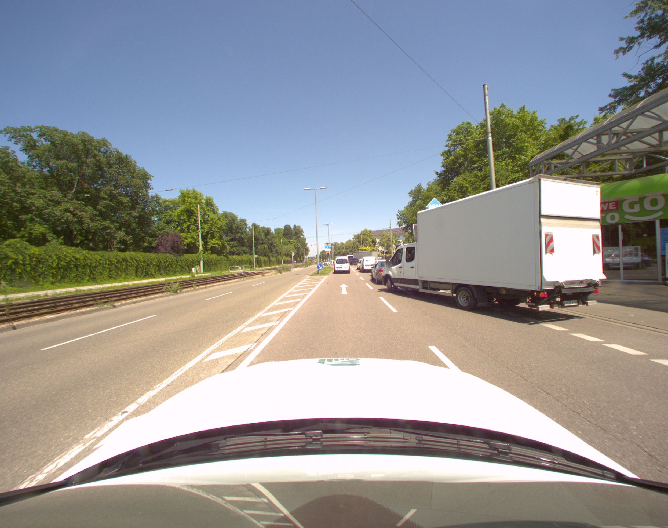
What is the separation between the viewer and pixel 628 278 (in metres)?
10.4

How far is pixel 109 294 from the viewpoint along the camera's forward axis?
50.6 ft

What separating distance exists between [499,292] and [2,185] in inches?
1439

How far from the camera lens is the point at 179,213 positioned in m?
45.1

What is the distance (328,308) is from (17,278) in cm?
2232

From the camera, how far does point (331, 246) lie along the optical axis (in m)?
49.4

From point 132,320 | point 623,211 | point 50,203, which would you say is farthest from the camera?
point 50,203

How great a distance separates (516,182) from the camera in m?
6.22

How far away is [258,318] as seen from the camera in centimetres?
689

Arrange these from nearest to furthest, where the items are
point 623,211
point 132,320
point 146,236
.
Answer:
point 132,320 < point 623,211 < point 146,236

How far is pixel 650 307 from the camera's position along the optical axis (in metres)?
6.79

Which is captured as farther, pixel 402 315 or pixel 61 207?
pixel 61 207

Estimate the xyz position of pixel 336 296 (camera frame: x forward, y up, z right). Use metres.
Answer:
(10.73, -1.33, 0.12)

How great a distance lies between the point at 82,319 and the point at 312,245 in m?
68.9

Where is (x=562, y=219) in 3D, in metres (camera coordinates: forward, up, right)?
(6.00, 1.03, 5.34)

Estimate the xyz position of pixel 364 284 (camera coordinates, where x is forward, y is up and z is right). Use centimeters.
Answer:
(1605, -122, 190)

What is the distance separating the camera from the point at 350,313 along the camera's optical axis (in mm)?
7355

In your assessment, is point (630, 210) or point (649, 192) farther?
point (630, 210)

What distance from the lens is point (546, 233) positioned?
5.78 metres

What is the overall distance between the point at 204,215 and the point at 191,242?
5.18m

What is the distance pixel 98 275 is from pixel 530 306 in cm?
3025

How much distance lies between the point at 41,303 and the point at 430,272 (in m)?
16.8

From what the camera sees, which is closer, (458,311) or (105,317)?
(458,311)
